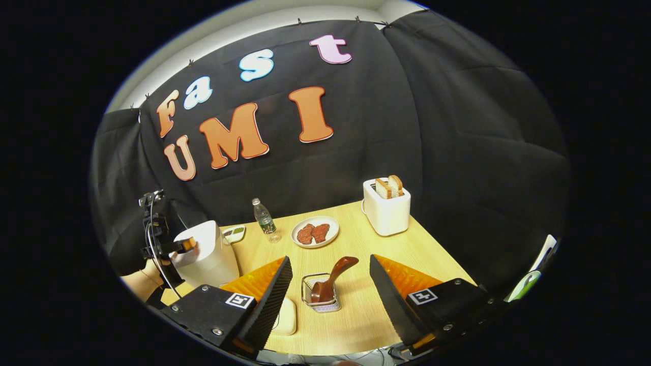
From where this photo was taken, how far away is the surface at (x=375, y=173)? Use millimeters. 823
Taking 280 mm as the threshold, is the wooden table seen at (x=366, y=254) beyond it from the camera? yes
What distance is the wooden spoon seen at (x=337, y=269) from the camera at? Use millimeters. 282
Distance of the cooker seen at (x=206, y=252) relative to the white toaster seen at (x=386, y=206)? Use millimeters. 566
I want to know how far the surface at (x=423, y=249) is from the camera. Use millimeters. 405
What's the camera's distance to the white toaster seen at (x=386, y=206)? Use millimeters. 466
